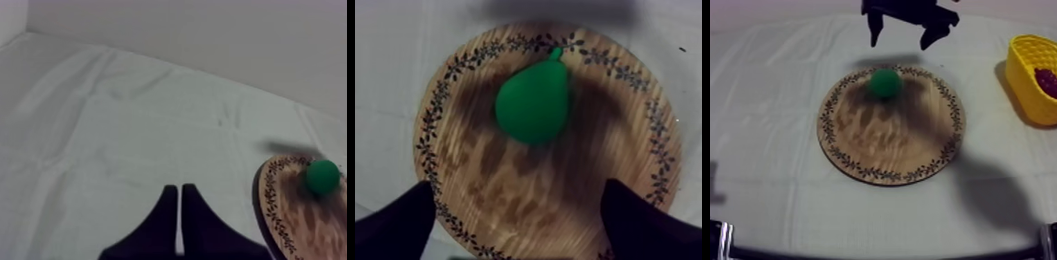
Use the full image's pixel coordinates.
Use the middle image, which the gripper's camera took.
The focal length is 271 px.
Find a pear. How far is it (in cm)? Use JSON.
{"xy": [534, 104], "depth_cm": 23.3}
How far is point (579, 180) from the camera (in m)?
0.285
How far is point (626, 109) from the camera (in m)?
0.254
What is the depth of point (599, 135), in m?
0.269
